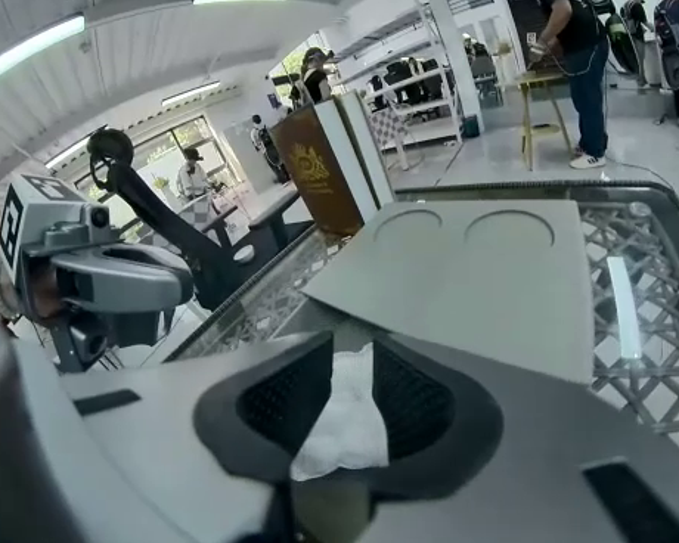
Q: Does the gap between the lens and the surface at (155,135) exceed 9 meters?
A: No
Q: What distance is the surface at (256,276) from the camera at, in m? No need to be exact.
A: 0.4
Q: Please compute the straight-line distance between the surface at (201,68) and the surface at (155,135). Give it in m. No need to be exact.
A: 2.1
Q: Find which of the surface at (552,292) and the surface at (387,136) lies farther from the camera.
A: surface at (387,136)
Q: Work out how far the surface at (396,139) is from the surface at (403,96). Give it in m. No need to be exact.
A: 1.7
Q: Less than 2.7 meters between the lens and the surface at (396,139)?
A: Yes
